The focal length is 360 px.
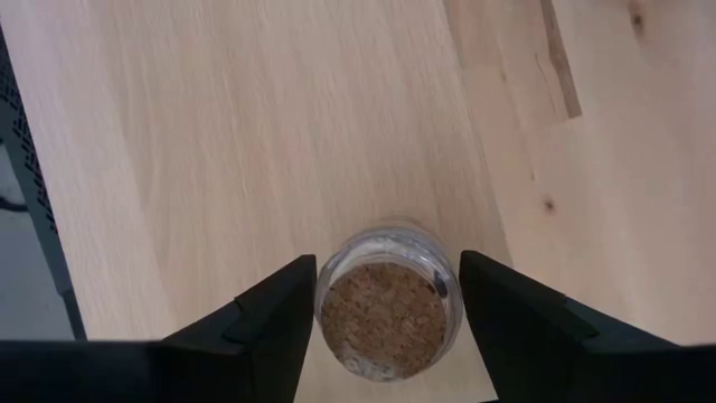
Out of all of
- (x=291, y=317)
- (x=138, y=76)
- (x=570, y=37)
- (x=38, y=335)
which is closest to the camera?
(x=291, y=317)

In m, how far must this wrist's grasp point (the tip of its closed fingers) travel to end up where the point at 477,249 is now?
0.046

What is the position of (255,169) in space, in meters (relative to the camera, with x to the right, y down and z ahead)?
(-0.045, -0.015, 0.154)

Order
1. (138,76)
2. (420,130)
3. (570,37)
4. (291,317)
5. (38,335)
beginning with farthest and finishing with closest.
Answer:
(38,335)
(570,37)
(138,76)
(420,130)
(291,317)

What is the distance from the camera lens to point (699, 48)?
251 millimetres

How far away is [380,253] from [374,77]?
0.088 meters

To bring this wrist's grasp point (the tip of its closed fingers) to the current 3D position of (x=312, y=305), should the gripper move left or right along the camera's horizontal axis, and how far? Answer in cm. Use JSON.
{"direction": "left", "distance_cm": 2.3}

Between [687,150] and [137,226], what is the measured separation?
1.148 feet

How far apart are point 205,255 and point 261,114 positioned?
2.61 inches

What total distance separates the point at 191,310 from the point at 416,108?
0.430ft

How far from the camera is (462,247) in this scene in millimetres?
140

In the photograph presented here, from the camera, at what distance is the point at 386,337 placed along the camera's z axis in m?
0.081

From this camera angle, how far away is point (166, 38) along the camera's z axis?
15.8cm

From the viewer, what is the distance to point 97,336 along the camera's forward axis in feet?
0.560

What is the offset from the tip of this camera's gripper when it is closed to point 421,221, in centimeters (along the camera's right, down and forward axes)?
(1.3, -1.3, 3.3)

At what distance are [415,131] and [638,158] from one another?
0.707ft

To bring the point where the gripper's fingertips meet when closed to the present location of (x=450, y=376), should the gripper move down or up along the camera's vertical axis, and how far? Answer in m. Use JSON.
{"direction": "down", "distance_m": 0.049}

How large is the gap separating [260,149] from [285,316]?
9.6cm

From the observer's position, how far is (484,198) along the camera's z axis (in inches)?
5.44

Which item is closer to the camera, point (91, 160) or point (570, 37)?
point (91, 160)

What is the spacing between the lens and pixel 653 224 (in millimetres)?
260

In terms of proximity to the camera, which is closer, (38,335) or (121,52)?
(121,52)

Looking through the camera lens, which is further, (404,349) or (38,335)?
(38,335)

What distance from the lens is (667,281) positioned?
10.25 inches

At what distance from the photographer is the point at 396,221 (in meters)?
0.144

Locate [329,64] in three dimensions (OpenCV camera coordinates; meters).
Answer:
(-0.013, -0.057, 0.146)

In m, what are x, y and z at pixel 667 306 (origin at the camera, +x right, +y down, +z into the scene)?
(0.223, 0.074, 0.261)
